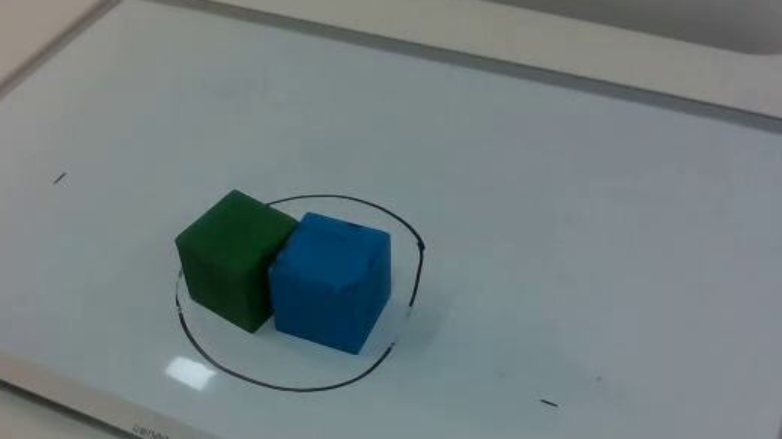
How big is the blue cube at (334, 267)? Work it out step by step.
Actual size ≈ 6.8 cm
Edges: (311, 341), (348, 223)
Apparent size = √((348 − 311)² + (341 − 223)²) = 124 px
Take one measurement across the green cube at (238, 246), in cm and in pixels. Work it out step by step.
Actual size ≈ 6.8 cm
Edges: (208, 307), (261, 201)
Apparent size = √((261 − 208)² + (307 − 201)²) = 119 px
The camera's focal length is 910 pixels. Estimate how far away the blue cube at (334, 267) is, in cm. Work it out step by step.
Depth = focal length × actual size ÷ apparent size = 910 × 6.8 ÷ 124 = 49.9 cm
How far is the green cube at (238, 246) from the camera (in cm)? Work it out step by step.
Depth = focal length × actual size ÷ apparent size = 910 × 6.8 ÷ 119 = 52.0 cm
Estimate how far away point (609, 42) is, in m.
0.696
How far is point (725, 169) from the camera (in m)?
0.584
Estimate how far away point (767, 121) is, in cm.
61.2
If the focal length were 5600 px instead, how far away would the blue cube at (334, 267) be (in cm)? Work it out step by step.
Depth = focal length × actual size ÷ apparent size = 5600 × 6.8 ÷ 124 = 307.1 cm
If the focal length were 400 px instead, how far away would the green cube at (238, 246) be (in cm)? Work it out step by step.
Depth = focal length × actual size ÷ apparent size = 400 × 6.8 ÷ 119 = 22.9 cm
